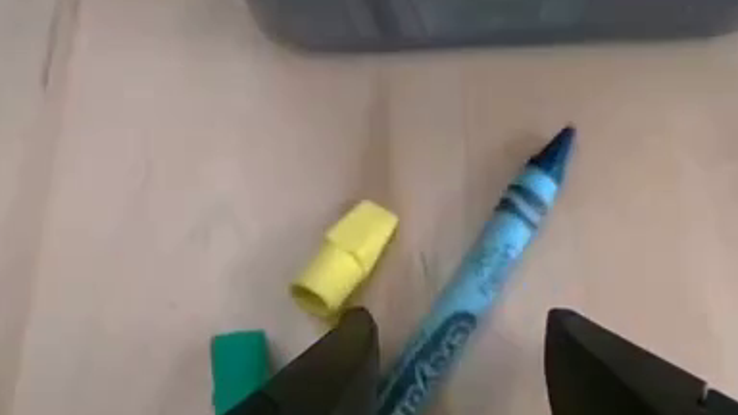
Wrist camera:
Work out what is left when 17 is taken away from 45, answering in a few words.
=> 28 is left
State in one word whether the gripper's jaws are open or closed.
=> Open
From the wrist camera, does the yellow stub at column 344, row 254 show up left or right of the gripper?
=> left
From the wrist camera view, how far is the blue crayon at column 479, row 285 from the fingertips? (in mm)
=> 10
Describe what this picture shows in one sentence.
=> A blue crayon, a yellow pencil-cap eraser and a partly hidden green object lie on a pale wooden surface, with dark gripper jaws at the bottom and the edge of a dark grey object at the top.
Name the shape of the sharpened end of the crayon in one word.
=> Cone
